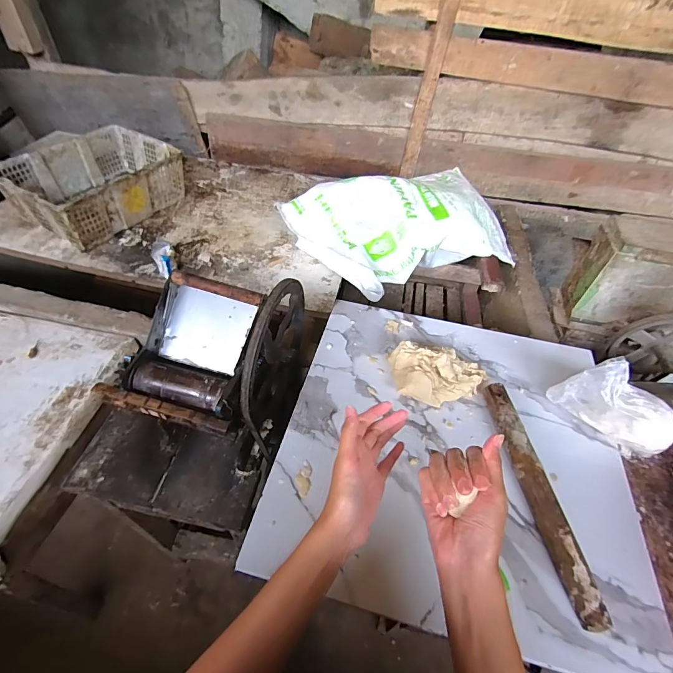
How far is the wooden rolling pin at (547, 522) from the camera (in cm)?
50.3
